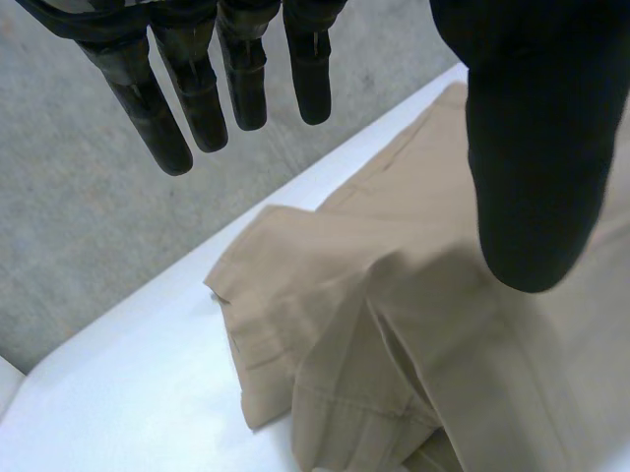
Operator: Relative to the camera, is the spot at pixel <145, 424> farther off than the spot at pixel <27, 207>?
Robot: No.
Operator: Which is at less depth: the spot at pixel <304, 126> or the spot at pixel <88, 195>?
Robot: The spot at pixel <88, 195>.
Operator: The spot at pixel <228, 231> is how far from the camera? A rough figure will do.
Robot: Roughly 67 centimetres.
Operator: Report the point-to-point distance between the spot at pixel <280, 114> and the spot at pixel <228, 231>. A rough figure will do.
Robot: Roughly 23 centimetres.
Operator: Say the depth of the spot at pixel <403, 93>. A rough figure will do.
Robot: Roughly 78 centimetres.
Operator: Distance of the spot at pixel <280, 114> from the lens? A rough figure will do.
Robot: Roughly 69 centimetres.
